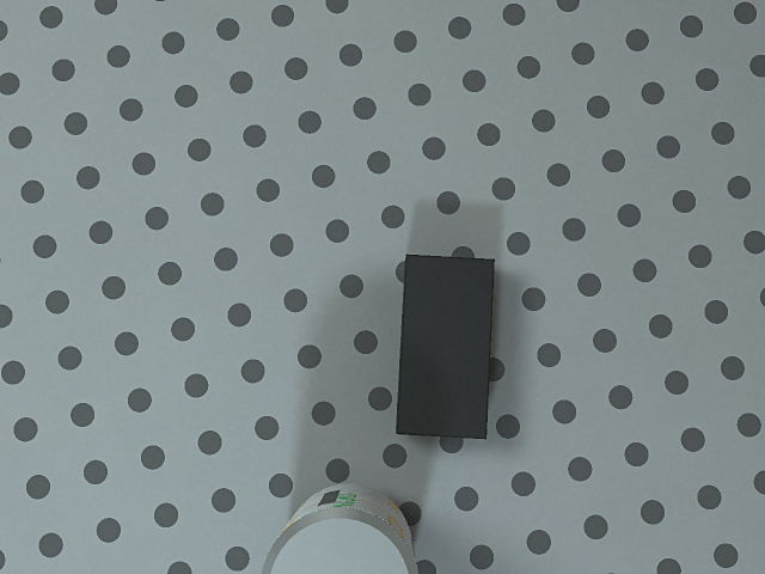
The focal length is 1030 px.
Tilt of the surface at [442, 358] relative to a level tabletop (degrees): 0 deg
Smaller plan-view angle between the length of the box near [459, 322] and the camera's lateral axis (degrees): 87 deg
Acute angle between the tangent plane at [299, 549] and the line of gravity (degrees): 90 deg
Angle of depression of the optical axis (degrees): 84 deg
